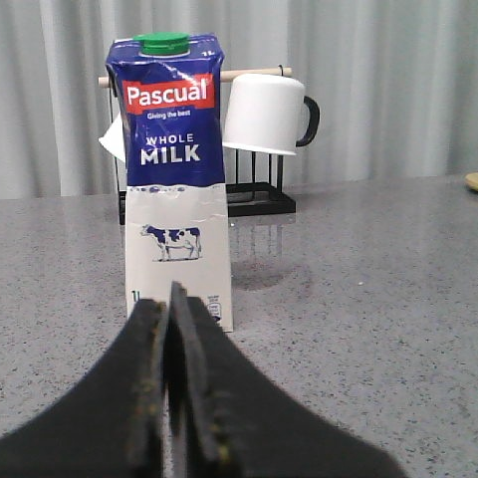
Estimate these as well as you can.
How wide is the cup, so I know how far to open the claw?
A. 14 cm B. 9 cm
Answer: B
